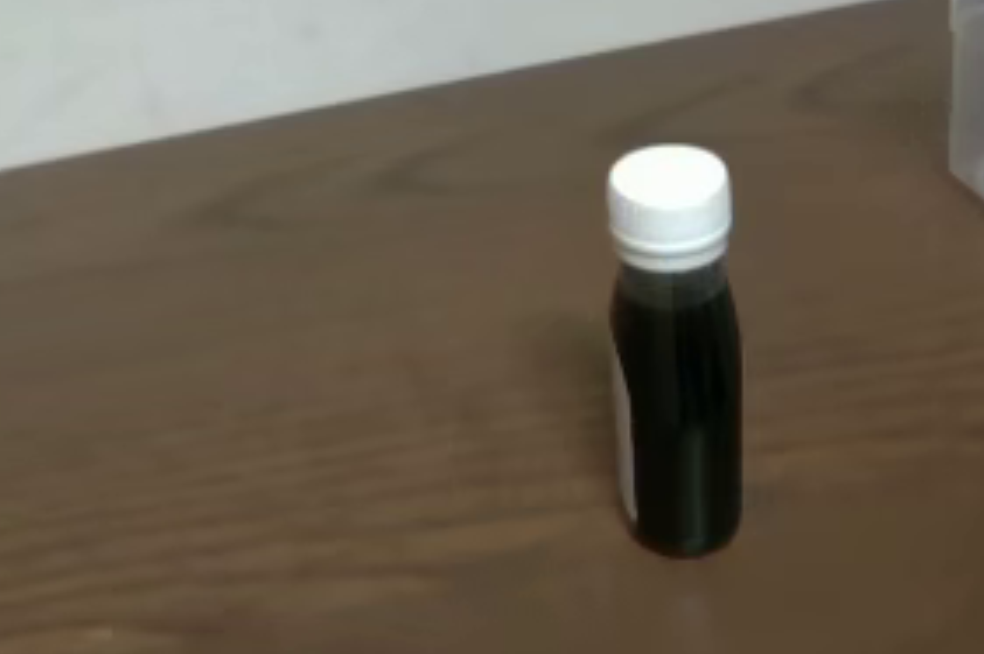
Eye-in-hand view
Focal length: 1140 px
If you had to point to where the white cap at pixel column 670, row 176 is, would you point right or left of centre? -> right
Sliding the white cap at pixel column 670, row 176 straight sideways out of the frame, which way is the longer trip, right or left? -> left
